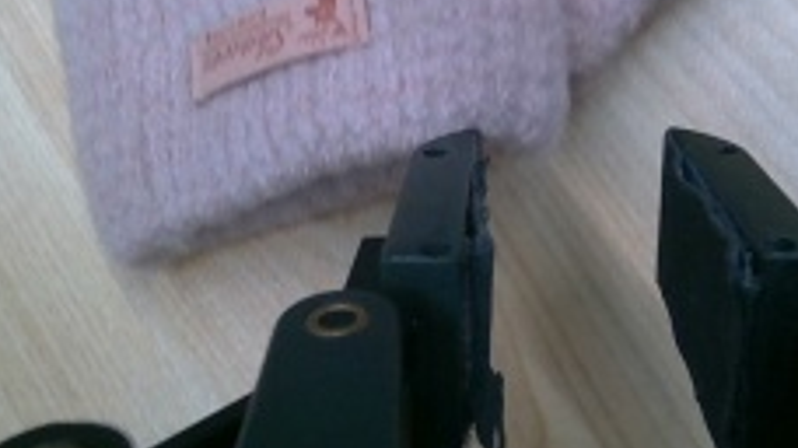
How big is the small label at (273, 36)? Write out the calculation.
True size ≈ 2.9 cm
Edge pixels: (193, 65), (364, 5)
Apparent size = √((364 − 193)² + (65 − 5)²) = 181 px
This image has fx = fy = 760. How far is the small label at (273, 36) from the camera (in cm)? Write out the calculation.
Distance from the camera = focal length × true size / apparent size = 760 × 2.9 / 181 = 12.2 cm
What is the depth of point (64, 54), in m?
0.127
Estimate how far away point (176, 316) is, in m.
0.124
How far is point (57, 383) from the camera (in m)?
0.122
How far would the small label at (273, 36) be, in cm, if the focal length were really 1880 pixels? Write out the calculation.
Distance from the camera = focal length × true size / apparent size = 1880 × 2.9 / 181 = 30.1 cm
